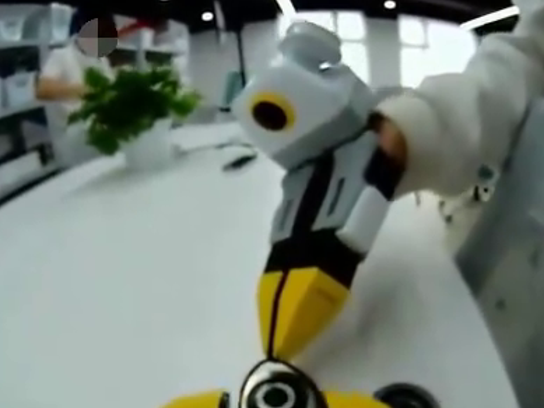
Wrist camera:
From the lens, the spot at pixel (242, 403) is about 0.12 metres away.
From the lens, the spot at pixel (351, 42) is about 4.40 metres away.
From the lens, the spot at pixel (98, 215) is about 0.45 metres away.
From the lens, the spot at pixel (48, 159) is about 2.13 metres away.
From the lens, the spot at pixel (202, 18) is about 4.38 metres away.
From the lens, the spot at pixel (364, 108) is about 0.17 metres away.
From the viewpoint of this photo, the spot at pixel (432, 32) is 3.97 metres away.
